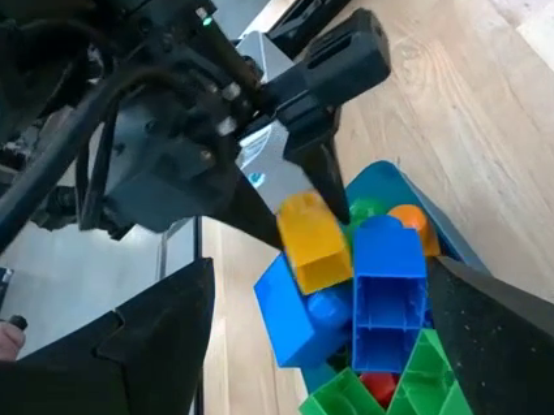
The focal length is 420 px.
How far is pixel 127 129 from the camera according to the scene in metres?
0.17

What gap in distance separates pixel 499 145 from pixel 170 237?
2.42 metres

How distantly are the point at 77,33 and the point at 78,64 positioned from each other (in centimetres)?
1.5

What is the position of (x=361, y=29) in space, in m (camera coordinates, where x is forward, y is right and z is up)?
(0.175, 0.036, 0.075)

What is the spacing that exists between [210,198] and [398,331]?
117mm

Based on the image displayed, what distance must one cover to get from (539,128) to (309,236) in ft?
0.57

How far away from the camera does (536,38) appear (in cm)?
29.8

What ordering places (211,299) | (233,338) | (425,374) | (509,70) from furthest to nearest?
(233,338) → (509,70) → (425,374) → (211,299)

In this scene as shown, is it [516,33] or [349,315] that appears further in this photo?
[516,33]

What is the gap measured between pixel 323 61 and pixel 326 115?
27mm

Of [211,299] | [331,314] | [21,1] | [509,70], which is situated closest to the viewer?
[211,299]

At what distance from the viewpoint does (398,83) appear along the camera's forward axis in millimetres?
391

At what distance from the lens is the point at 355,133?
413 millimetres

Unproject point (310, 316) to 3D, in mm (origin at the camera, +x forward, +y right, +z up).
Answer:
(254, 20, -66)

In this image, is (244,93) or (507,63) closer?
(244,93)

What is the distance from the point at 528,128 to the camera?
281mm

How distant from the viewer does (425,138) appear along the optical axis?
0.34 meters

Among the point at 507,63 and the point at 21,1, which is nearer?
the point at 21,1

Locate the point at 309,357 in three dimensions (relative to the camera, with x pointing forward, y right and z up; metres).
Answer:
(0.262, 0.020, -0.093)

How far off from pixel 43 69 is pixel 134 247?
2.88 meters

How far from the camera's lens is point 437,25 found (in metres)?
0.38

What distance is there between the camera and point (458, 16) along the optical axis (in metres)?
0.36

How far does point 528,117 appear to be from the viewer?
0.28 meters
